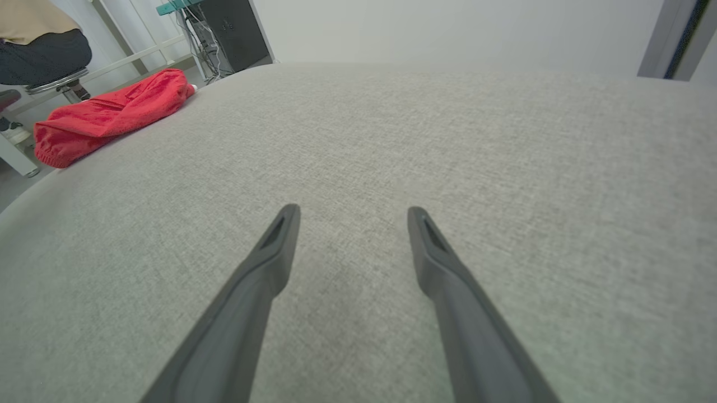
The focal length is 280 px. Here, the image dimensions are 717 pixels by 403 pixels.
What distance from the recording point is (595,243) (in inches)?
4.14

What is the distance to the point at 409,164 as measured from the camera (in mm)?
169

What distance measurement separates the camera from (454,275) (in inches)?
2.88

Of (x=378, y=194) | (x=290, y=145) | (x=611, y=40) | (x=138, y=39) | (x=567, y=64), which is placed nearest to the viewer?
(x=378, y=194)

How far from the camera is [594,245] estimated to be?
0.343 feet

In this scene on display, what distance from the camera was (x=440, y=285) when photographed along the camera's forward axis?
75 mm

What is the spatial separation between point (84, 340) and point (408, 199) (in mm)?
173

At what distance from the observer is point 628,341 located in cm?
7.9

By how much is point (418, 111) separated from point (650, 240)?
0.535 feet

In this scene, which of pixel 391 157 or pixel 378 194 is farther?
pixel 391 157

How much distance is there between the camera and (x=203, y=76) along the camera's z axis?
1.774 meters

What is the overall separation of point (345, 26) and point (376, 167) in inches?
25.69

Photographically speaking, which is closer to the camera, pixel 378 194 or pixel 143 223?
pixel 378 194

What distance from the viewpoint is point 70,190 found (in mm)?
266

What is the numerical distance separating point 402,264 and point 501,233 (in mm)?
45

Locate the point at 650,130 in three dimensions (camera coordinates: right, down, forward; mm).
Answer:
(170, -38, 151)

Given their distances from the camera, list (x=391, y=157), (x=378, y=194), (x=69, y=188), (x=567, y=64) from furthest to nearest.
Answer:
(x=567, y=64) → (x=69, y=188) → (x=391, y=157) → (x=378, y=194)

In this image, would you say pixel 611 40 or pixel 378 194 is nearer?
pixel 378 194

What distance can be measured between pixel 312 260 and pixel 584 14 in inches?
21.64

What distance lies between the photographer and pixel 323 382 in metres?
0.090

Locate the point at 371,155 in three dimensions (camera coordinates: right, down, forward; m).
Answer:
(0.010, -0.028, 0.185)

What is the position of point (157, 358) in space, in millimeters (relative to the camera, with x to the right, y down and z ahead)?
(-82, 67, 110)

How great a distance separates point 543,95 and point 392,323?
20.5cm
